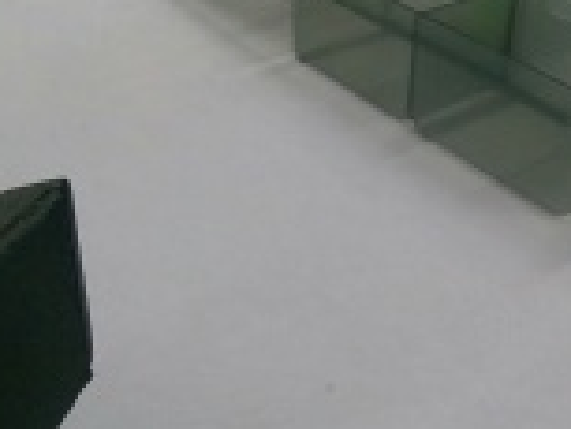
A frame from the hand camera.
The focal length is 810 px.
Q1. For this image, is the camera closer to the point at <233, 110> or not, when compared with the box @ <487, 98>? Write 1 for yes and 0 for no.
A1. 0

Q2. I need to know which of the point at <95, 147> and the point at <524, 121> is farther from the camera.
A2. the point at <95, 147>

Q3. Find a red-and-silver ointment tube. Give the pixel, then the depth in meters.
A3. I can't tell, because I don't see any red-and-silver ointment tube.

